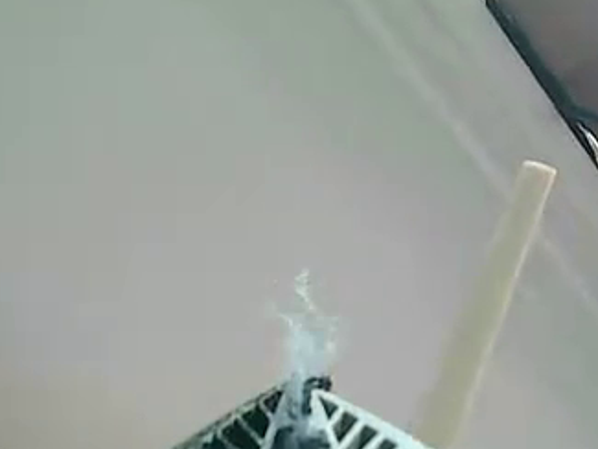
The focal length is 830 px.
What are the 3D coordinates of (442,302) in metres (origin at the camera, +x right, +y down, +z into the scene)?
(0.055, 0.030, 0.314)

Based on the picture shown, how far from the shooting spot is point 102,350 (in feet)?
1.05

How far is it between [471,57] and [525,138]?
0.03 metres

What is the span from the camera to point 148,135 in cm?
28.0

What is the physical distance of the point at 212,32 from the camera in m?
0.26

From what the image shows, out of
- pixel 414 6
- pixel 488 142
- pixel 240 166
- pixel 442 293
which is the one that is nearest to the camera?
pixel 414 6

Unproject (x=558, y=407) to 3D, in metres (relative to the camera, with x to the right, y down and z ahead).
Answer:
(0.109, 0.077, 0.340)

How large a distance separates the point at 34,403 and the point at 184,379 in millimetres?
59

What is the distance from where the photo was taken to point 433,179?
283 millimetres

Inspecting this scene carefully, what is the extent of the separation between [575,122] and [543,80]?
1.8 cm

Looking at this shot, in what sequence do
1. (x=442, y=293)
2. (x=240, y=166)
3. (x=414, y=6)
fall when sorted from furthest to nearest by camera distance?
(x=442, y=293) → (x=240, y=166) → (x=414, y=6)

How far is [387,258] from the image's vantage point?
0.30 metres

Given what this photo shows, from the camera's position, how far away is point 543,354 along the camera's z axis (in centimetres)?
32.5

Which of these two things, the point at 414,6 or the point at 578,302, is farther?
the point at 578,302

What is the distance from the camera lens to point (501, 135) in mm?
259

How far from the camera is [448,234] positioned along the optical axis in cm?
29.7

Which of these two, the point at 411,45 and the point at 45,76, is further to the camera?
the point at 45,76

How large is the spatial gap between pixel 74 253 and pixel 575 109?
0.18 m

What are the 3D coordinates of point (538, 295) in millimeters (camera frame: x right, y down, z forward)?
(90, 26, 305)

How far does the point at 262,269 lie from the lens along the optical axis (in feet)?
1.00

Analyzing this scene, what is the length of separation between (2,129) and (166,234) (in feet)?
0.20

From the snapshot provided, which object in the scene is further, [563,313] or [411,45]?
[563,313]

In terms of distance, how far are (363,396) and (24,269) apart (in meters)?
0.14
